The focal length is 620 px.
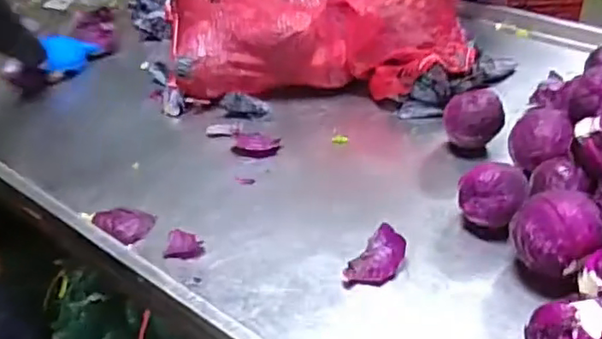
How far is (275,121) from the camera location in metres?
1.144

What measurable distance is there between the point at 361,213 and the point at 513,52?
599mm

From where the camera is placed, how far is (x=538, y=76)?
1.183 meters

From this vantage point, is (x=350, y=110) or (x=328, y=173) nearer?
(x=328, y=173)

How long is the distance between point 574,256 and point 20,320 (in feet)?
3.076

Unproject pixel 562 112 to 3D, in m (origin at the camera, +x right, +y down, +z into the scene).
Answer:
(0.398, -0.087, 0.935)

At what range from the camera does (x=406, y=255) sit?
0.839 m

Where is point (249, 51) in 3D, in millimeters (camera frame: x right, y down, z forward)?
(-97, -224, 1213)

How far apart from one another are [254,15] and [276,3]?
63mm

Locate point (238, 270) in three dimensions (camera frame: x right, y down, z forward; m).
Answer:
(-0.083, 0.136, 0.839)

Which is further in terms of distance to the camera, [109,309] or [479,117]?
[109,309]

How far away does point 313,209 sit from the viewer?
940mm

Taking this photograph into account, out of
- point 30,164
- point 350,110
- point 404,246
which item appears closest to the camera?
point 404,246

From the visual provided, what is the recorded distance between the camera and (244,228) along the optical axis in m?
0.911

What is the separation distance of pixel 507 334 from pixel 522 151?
1.037 ft

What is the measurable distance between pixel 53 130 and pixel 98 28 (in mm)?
347

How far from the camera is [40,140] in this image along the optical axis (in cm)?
114.2

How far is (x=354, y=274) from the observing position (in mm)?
808

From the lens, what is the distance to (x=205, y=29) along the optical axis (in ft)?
4.042

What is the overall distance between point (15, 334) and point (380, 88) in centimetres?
79.5

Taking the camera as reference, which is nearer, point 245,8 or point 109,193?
point 109,193

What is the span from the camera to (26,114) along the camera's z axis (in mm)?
1223

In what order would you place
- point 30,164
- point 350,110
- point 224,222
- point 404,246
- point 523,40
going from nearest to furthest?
point 404,246
point 224,222
point 30,164
point 350,110
point 523,40
